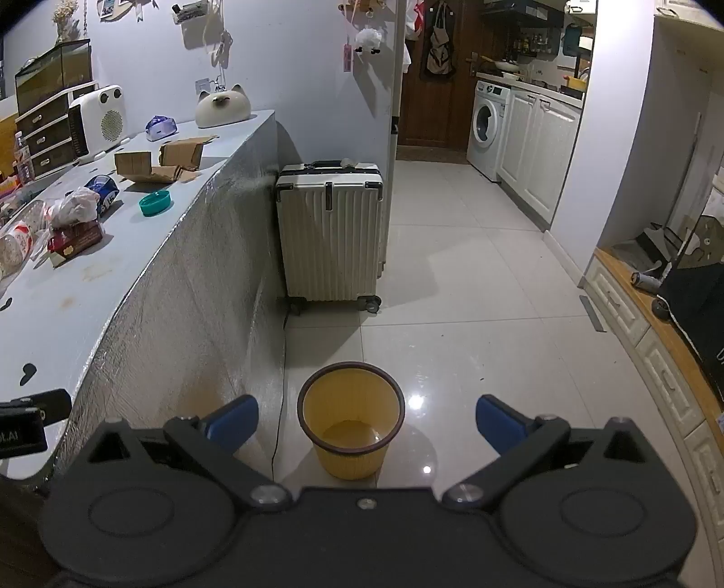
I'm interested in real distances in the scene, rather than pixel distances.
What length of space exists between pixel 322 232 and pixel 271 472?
30.06 inches

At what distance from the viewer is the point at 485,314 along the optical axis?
4.456 feet

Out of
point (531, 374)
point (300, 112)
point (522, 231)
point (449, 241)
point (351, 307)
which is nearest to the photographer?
point (300, 112)

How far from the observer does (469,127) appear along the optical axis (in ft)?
9.278

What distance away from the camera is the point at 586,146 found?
131.0cm

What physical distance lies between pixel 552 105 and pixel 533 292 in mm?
1190

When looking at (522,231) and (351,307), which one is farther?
(522,231)

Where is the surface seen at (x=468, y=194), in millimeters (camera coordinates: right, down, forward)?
(722, -881, 2293)

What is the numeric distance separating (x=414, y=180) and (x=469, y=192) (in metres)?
0.432

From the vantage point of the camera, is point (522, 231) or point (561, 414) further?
point (522, 231)

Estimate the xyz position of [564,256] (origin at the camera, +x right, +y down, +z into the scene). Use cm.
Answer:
(109.3, -32.3, 164.8)

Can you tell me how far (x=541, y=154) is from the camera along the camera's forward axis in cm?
175.1

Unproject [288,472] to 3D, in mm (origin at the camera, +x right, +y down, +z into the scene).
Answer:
(-228, 446, 858)

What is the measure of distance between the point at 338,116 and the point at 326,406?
94.1cm

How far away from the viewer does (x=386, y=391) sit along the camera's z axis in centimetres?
81.8

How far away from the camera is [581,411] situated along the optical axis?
3.302ft

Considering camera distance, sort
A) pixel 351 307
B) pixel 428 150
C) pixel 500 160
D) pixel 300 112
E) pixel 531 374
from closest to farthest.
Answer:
1. pixel 300 112
2. pixel 531 374
3. pixel 351 307
4. pixel 500 160
5. pixel 428 150

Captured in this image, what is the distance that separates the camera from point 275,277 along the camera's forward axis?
1083 mm

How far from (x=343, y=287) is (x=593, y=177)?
1.355 m

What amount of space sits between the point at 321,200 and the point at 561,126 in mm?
1528

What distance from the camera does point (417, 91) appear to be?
260.3 centimetres

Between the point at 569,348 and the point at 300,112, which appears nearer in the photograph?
the point at 300,112

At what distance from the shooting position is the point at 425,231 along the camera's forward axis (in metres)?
1.838
